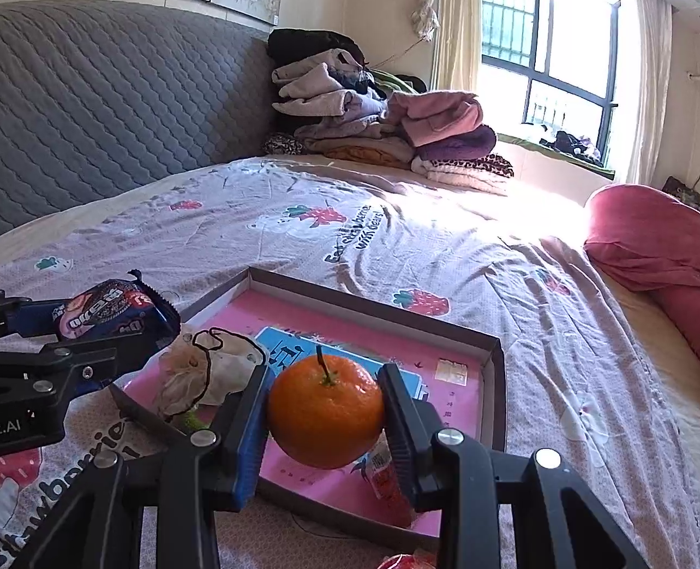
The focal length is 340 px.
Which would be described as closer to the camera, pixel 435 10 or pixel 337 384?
pixel 337 384

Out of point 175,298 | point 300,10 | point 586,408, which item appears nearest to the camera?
point 586,408

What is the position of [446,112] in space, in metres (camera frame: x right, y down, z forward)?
(0.350, -0.609, 1.050)

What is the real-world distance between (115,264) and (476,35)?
2.679m

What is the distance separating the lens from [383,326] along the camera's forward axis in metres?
0.360

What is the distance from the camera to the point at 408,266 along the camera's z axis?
0.502 m

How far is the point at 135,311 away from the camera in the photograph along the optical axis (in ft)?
0.424

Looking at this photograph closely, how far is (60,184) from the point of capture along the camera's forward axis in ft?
1.723

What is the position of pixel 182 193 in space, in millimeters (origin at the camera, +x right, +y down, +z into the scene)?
(-372, -207, 663)

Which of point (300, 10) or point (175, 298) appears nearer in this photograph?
point (175, 298)

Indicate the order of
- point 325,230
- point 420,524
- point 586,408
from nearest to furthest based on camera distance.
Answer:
point 420,524, point 586,408, point 325,230

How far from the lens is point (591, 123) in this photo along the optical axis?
2.442 meters

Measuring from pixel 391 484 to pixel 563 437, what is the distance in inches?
7.64

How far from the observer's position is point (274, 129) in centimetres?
131.7

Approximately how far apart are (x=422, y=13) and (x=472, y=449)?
289.9cm

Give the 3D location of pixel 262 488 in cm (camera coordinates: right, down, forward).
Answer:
(-5.3, 12.6, 17.5)

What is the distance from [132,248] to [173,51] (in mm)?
744

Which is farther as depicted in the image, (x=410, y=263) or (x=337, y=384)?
(x=410, y=263)

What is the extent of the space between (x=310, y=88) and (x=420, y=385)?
1.225 meters

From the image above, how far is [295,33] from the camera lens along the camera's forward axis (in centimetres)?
115.7

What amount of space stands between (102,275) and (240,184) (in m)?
0.443

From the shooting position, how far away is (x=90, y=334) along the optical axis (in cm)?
11.4

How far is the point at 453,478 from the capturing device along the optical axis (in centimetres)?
6.4
